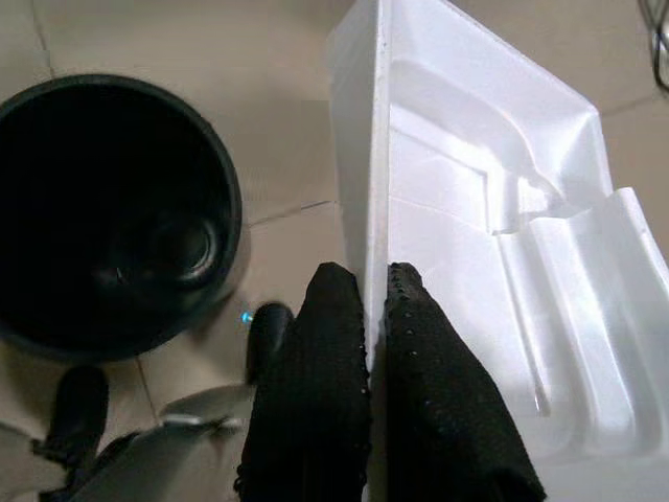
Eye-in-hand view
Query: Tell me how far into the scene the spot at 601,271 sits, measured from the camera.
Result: Roughly 19.2 cm from the viewpoint.
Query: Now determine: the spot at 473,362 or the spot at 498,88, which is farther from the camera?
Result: The spot at 498,88, it's more distant.
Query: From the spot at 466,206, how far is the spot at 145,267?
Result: About 54.8 cm, straight-line.
